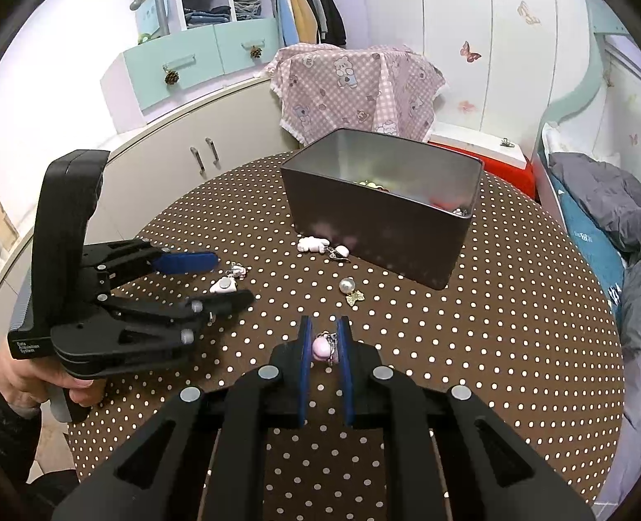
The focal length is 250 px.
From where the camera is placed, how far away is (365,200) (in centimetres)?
15.9

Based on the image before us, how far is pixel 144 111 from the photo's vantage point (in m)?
0.57

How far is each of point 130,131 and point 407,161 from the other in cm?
99.0

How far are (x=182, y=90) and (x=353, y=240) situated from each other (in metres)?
0.89

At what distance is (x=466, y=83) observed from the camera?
101.7 centimetres

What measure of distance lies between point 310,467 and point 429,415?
9.2 centimetres

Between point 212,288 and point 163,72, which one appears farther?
point 163,72

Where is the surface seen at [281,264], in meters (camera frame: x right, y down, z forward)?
(-0.032, 0.003, 0.208)

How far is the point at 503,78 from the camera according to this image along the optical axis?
855mm

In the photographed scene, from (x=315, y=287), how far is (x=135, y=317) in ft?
0.41

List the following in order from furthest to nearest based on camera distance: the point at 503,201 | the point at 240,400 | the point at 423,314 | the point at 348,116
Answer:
the point at 348,116 → the point at 503,201 → the point at 423,314 → the point at 240,400

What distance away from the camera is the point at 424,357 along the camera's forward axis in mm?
142

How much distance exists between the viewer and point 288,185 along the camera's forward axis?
19.4cm

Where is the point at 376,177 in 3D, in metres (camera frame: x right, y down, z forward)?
(0.058, -0.085, 0.247)

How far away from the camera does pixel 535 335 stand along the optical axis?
133mm

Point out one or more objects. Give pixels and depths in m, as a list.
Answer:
- grey metal tin [381,223]: 0.164 m
- clip [313,243]: 0.210 m
- pink bead charm [322,349]: 0.118 m

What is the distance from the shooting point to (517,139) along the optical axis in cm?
105.7

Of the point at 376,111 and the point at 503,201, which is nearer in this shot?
the point at 503,201
